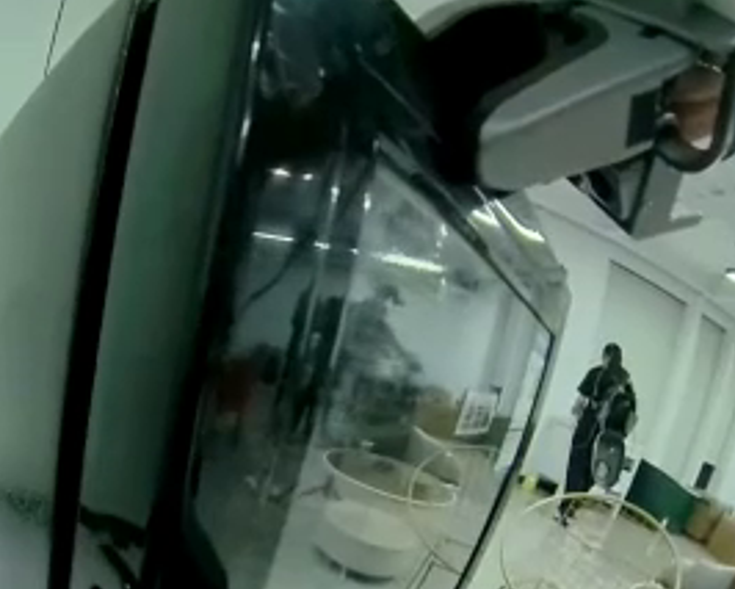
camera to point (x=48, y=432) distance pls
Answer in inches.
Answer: roughly 4 inches
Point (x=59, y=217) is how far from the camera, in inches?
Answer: roughly 4 inches
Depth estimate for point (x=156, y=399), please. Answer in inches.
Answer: roughly 3 inches
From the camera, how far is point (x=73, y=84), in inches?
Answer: roughly 5 inches
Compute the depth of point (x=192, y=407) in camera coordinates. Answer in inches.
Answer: roughly 3 inches
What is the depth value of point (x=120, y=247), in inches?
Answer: roughly 4 inches
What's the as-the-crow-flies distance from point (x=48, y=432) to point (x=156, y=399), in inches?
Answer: roughly 2 inches
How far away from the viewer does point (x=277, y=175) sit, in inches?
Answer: roughly 4 inches
